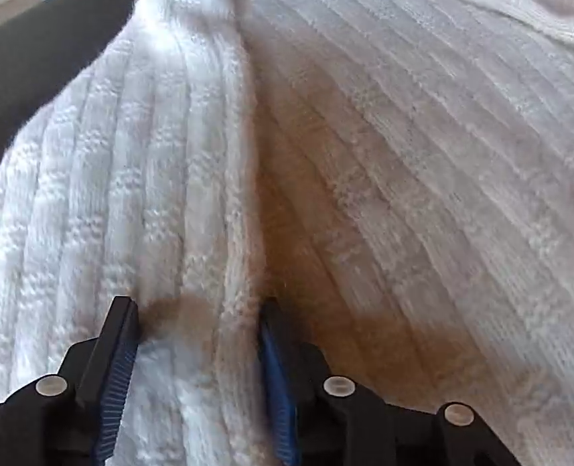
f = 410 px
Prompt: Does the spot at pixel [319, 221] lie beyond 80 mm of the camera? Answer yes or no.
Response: yes

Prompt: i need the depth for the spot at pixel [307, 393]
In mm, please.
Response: 81

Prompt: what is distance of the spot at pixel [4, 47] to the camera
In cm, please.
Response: 26.0

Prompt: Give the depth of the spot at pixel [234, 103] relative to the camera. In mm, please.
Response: 158

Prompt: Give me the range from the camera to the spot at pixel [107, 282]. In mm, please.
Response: 118

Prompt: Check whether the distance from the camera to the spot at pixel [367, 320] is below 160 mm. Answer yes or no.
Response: yes

